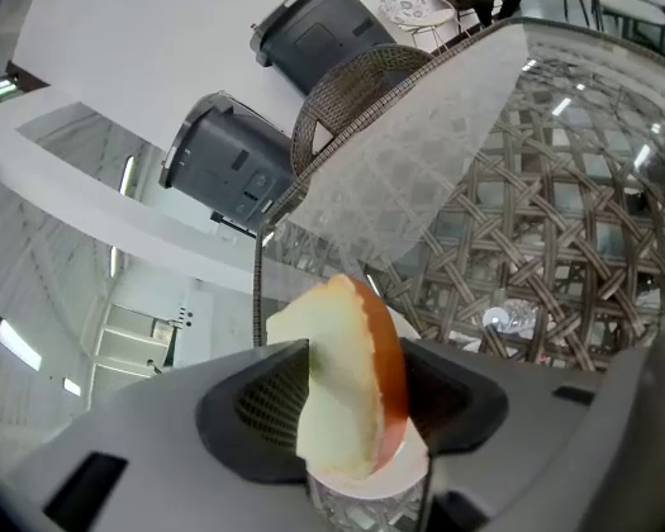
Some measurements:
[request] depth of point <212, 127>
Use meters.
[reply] 0.699m
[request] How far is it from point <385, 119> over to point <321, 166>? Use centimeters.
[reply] 12.1cm
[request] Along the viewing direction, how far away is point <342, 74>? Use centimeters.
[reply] 45.1cm
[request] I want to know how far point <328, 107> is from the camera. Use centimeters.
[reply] 53.8cm
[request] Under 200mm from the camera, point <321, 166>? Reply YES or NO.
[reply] NO
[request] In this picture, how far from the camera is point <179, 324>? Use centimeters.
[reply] 306.1cm
